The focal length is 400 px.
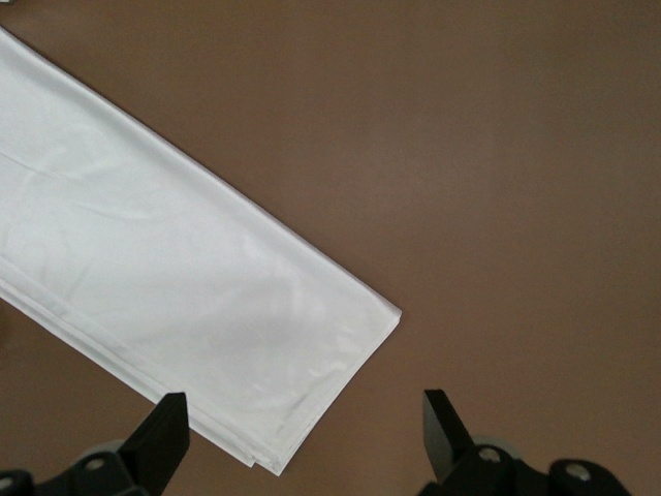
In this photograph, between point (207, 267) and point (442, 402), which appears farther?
point (207, 267)

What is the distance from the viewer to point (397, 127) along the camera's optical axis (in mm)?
618

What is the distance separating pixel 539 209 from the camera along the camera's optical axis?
0.625 meters

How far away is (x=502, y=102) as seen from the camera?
612 millimetres

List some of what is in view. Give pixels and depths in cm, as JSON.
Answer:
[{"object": "cloth", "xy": [154, 279], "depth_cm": 64.7}]

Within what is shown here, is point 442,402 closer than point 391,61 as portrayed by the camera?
Yes

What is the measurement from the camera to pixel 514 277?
25.00 inches

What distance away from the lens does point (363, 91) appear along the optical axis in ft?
2.016

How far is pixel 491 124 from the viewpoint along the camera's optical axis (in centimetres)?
61.6

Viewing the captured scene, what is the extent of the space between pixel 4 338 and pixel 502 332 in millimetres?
824

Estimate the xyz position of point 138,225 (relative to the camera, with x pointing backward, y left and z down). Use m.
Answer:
(-0.642, 0.314, -0.039)

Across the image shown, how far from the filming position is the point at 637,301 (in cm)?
63.6

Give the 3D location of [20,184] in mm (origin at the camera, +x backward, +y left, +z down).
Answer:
(-638, 504, -105)

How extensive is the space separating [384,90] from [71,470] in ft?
2.012

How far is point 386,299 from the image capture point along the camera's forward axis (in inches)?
25.24

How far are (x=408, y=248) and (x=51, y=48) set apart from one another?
0.641 metres

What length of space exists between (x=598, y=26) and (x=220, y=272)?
0.695m
